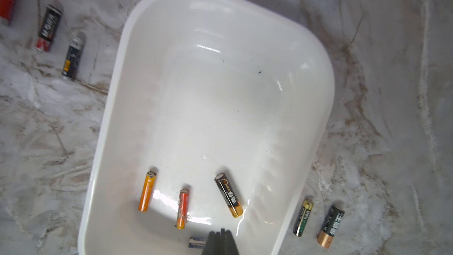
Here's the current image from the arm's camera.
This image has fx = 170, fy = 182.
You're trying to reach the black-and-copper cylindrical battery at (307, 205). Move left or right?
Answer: right
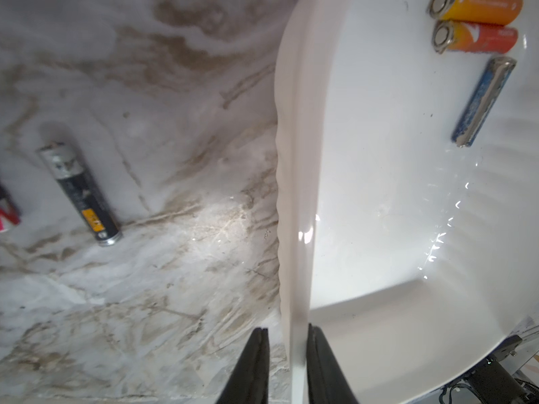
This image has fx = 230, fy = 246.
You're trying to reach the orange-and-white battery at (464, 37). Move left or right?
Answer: right
